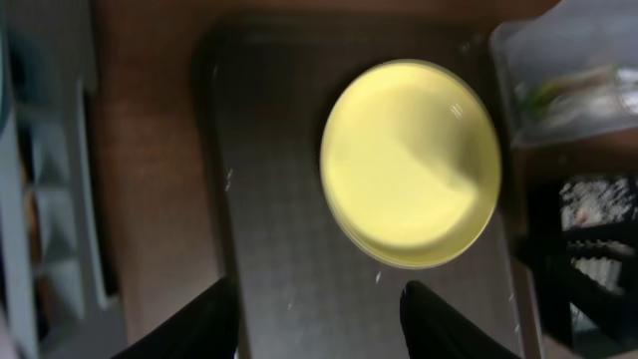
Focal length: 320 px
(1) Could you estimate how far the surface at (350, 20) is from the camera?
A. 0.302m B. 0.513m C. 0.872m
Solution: A
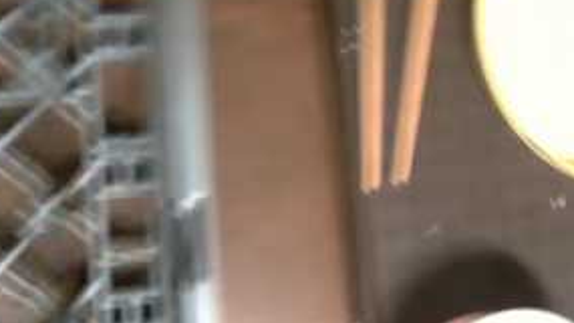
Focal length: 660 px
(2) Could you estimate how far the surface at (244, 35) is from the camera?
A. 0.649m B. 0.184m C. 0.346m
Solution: C
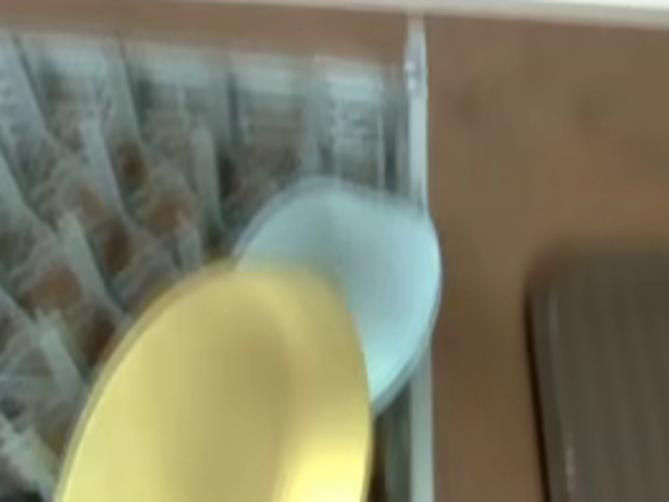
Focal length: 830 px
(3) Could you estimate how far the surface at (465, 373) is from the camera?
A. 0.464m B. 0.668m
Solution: A
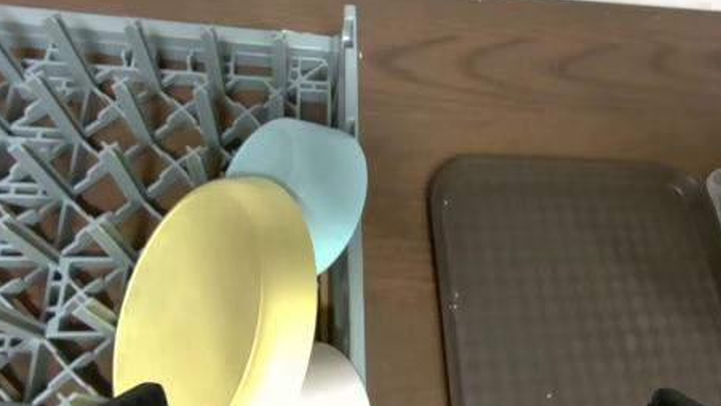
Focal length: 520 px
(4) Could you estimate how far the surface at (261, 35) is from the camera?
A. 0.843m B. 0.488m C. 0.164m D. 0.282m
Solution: B
